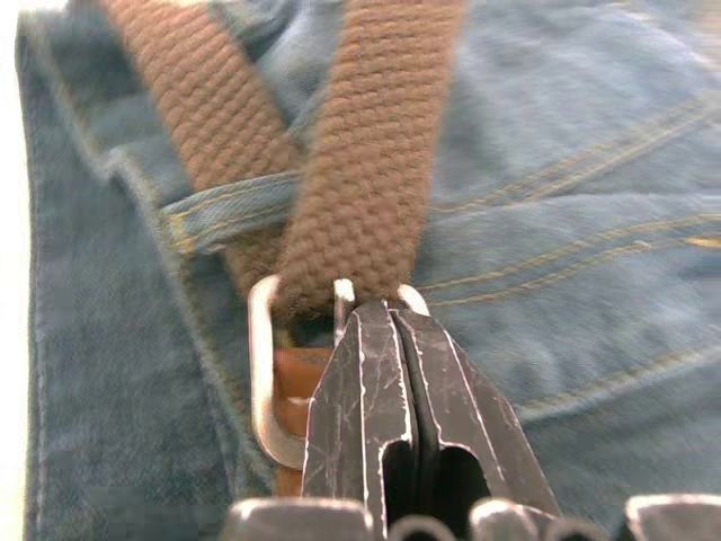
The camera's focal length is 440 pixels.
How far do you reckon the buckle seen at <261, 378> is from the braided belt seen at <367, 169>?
5.4 cm

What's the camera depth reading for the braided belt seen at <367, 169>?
10.8 cm

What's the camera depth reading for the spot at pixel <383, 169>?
10.9 cm

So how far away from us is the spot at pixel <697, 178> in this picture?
15.2 cm

